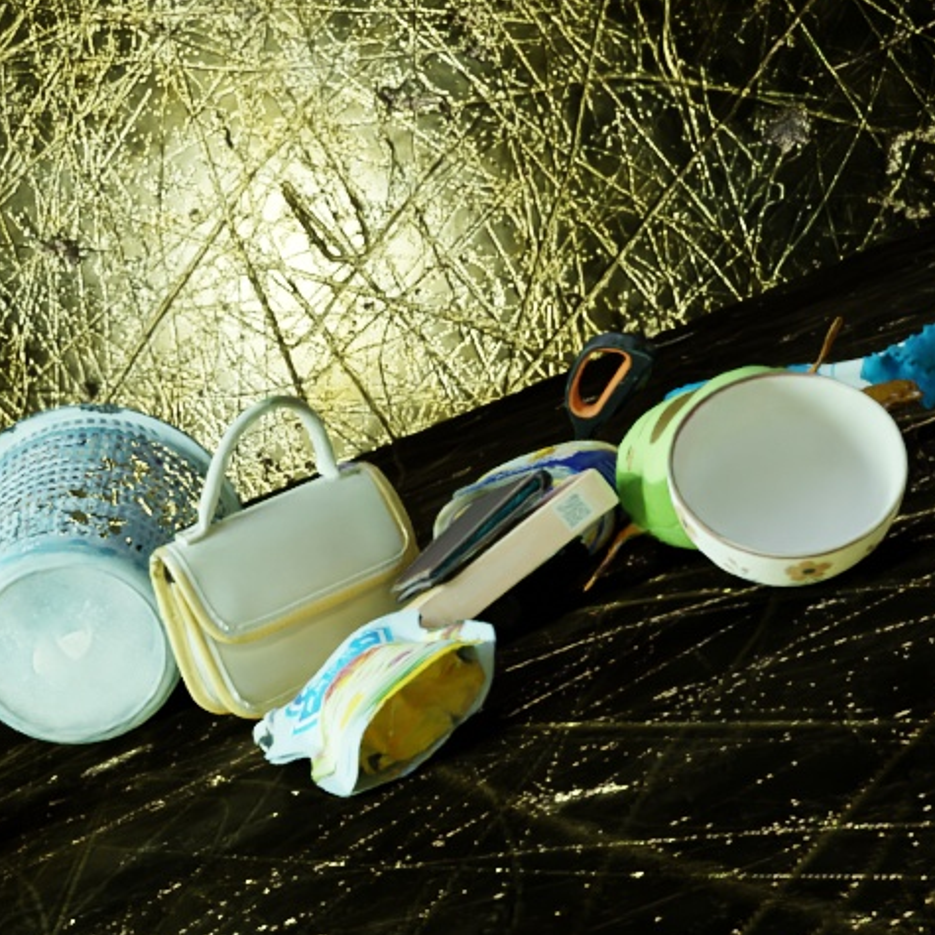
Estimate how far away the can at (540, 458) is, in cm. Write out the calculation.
Endpoints: (448, 499), (623, 527)
True span ~ 11.8 cm
Span in the image = sqrt((623 - 448)**2 + (527 - 499)**2) = 177 px
Focal length ~ 1810 px
Depth = focal length * true span / span in the image = 1810 * 11.8 / 177 = 120.7 cm
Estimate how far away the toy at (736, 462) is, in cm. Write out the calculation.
Endpoints: (567, 408), (910, 464)
True span ~ 20.1 cm
Span in the image = sqrt((910 - 567)**2 + (464 - 408)**2) = 348 px
Depth = focal length * true span / span in the image = 1810 * 20.1 / 348 = 104.5 cm
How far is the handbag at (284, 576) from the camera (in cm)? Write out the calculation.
Endpoints: (175, 662), (388, 478)
True span ~ 17.4 cm
Span in the image = sqrt((388 - 175)**2 + (662 - 478)**2) = 281 px
Depth = focal length * true span / span in the image = 1810 * 17.4 / 281 = 112.1 cm
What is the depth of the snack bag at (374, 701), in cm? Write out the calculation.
Endpoints: (318, 787), (490, 624)
True span ~ 11.9 cm
Span in the image = sqrt((490 - 318)**2 + (787 - 624)**2) = 237 px
Depth = focal length * true span / span in the image = 1810 * 11.9 / 237 = 90.9 cm
